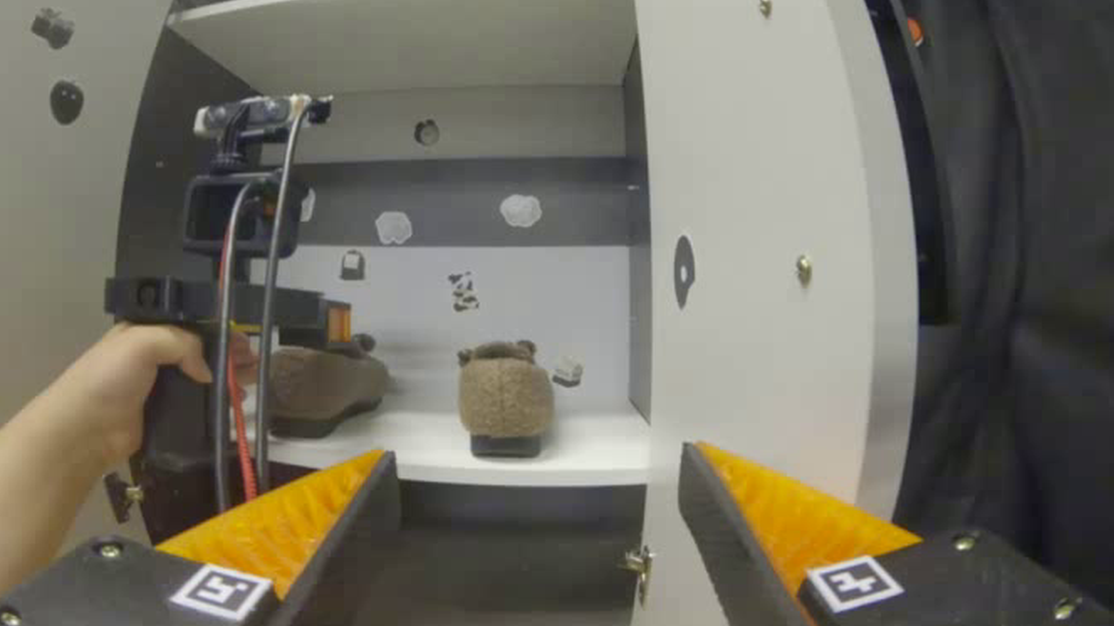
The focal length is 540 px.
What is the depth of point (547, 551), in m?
0.50
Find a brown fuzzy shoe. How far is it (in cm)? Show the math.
Location: (505, 391)
Opposite edges: (458, 398), (552, 398)
Span in pixels = 552 - 458 = 94 px
Physical span ≈ 7.1 cm
Distance from the camera = focal length × physical span / span in pixels = 540 × 7.1 / 94 = 40.8 cm
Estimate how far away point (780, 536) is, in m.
0.09
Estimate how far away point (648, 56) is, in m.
0.36
